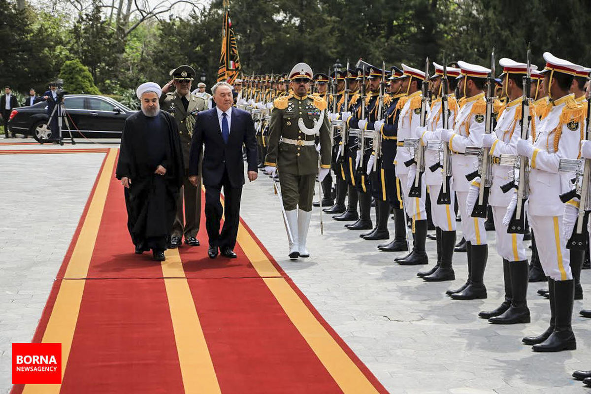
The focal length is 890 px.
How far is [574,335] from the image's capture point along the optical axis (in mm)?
6844

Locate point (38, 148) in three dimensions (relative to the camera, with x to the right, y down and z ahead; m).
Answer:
(-7.67, -1.43, 26.48)

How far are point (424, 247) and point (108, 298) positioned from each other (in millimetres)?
3733

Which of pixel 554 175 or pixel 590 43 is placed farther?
pixel 590 43

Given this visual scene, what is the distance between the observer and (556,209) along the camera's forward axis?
22.0 feet

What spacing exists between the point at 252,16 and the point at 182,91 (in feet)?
109

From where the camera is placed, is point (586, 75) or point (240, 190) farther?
point (240, 190)

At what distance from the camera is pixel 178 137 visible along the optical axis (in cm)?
1031

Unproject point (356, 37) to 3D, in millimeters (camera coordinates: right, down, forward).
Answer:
(3016, -7861, 43719)

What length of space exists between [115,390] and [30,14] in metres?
46.5

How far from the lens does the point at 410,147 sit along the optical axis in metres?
10.2

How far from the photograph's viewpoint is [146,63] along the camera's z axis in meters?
45.8

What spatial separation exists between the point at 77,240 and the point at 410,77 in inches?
183

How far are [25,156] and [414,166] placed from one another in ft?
54.1

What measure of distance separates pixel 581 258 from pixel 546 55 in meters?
2.14

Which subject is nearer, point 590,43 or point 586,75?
point 586,75

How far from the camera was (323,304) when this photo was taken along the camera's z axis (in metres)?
8.15

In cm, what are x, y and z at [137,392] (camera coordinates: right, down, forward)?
(-101, 125, 569)

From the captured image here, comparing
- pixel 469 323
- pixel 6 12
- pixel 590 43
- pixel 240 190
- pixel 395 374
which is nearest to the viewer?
pixel 395 374

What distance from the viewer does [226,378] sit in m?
5.99

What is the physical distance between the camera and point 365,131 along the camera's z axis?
40.2 ft

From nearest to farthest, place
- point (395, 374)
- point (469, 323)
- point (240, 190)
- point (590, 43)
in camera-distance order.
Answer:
point (395, 374) → point (469, 323) → point (240, 190) → point (590, 43)

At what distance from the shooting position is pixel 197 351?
6.59 metres
